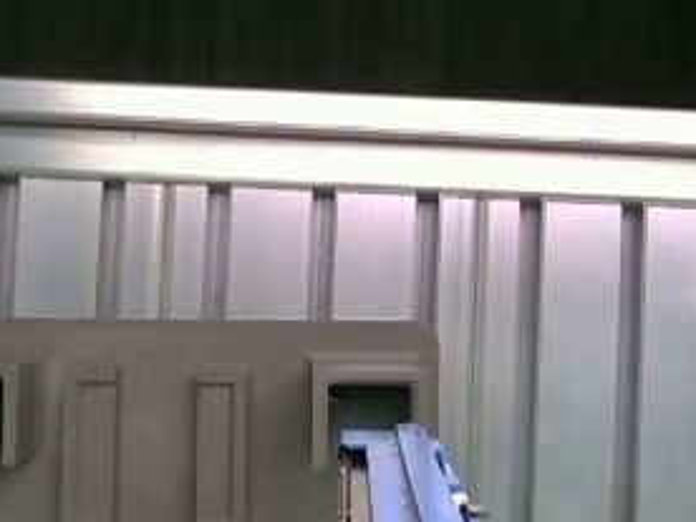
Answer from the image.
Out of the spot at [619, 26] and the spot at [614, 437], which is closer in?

I'd say the spot at [614, 437].

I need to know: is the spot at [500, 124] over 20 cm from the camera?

yes

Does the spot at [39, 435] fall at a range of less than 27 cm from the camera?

no

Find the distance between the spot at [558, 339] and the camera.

It's about 38.3 cm away.

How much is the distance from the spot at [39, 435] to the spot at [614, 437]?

Straight line: 21.4 cm.

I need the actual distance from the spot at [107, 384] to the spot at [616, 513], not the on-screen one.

Best guess: 19.8 cm.

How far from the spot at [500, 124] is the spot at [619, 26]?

90.3 cm

